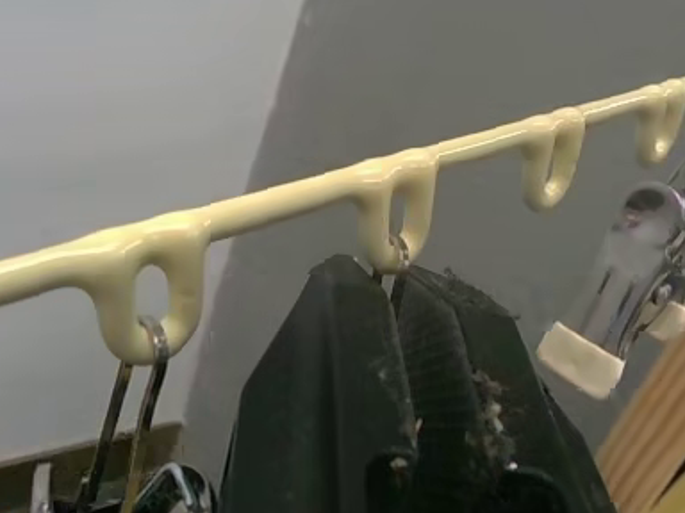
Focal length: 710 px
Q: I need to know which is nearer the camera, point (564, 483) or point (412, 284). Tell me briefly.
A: Point (564, 483) is closer.
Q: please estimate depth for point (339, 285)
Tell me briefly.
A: 8.6 cm, roughly.
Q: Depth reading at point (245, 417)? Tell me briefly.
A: It's about 7.0 cm away.
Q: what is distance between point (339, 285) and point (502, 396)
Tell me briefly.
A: ~2.4 cm
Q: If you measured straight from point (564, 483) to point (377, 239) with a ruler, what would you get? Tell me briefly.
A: Approximately 4.1 cm.
